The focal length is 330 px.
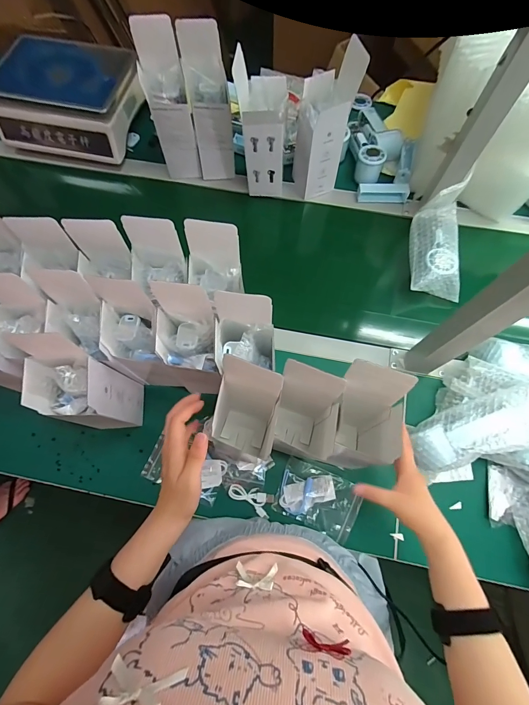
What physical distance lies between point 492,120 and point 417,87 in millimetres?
380

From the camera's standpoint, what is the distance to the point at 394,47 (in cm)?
136.0

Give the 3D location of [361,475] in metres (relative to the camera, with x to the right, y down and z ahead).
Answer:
(0.158, 0.200, 0.540)

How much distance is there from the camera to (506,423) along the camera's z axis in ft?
1.54

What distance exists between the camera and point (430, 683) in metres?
0.44

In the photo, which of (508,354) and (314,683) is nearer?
(314,683)

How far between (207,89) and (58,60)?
0.36 meters

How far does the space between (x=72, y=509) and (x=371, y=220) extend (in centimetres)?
168.1

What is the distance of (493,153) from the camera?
0.59m

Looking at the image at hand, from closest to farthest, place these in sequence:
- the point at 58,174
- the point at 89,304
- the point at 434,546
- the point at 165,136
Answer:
1. the point at 434,546
2. the point at 89,304
3. the point at 165,136
4. the point at 58,174

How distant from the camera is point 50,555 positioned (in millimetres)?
1425

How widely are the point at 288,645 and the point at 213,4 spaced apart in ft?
7.79

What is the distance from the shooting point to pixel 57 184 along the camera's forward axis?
3.232 feet

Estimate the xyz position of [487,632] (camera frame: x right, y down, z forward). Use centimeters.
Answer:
(22.8, 28.7, 34.0)

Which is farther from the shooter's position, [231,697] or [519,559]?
[519,559]

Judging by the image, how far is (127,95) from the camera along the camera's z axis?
2.295 feet

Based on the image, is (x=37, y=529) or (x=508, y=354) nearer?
(x=508, y=354)

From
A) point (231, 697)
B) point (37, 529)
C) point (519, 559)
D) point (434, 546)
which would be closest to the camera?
point (231, 697)

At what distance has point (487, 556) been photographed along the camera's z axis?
1.650ft

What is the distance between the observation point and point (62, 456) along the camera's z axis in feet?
1.83

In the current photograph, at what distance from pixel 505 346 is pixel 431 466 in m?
0.23

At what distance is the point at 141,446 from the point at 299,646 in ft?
1.37

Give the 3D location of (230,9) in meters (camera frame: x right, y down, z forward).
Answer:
(-0.176, -1.765, 1.714)
